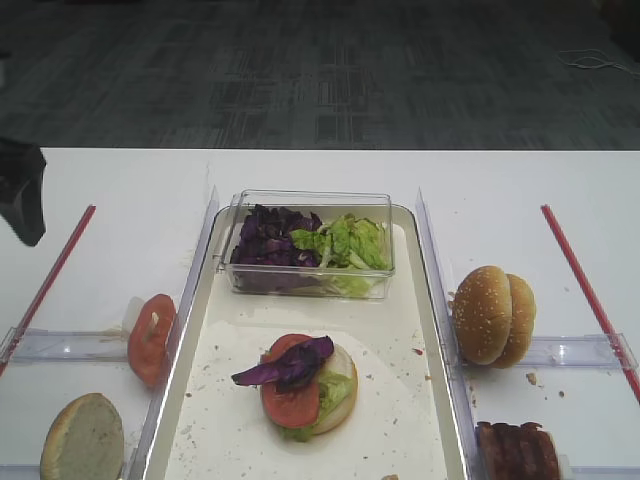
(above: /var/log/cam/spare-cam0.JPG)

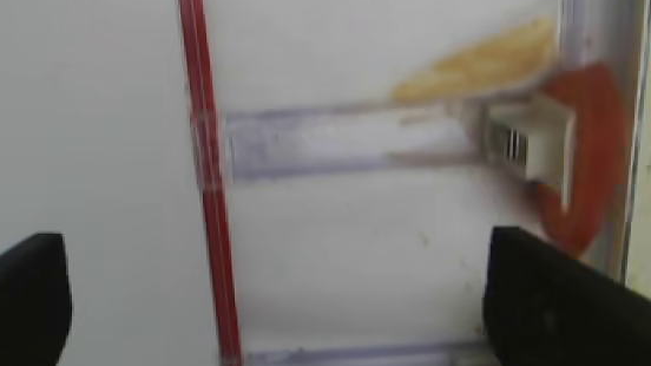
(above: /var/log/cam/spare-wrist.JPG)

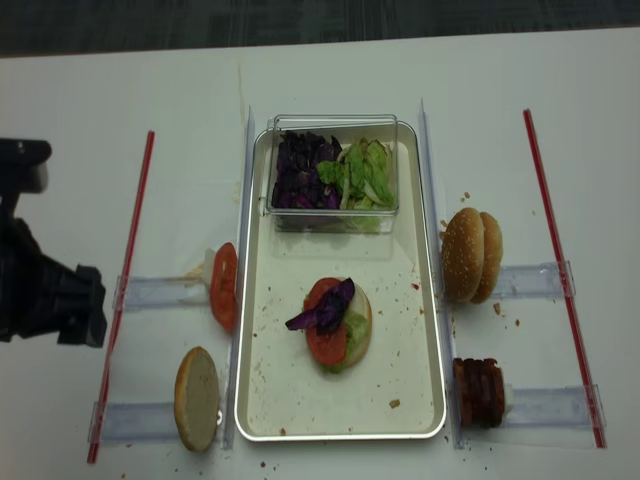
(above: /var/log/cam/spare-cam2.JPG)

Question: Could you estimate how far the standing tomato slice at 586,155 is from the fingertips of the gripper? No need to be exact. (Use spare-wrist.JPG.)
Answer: 16 cm

